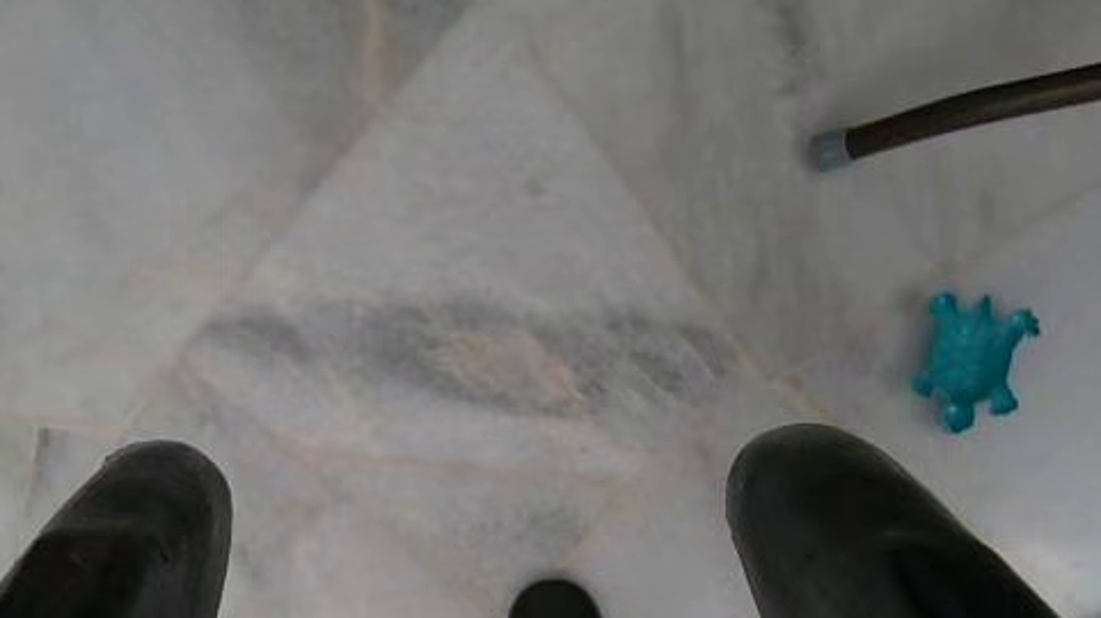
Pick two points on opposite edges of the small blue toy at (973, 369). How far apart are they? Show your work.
True span ≈ 8.9 cm
Edges: (961, 431), (989, 299)
Span in pixels = √((989 − 961)² + (431 − 299)²) = 135 px
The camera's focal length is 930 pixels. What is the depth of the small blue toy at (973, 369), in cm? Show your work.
Distance = focal length × true span ÷ span in pixels = 930 × 8.9 ÷ 135 = 61.3 cm
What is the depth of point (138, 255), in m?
0.71
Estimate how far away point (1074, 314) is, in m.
0.62
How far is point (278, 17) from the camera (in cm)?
70.7
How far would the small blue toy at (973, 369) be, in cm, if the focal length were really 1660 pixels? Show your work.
Distance = focal length × true span ÷ span in pixels = 1660 × 8.9 ÷ 135 = 109.4 cm
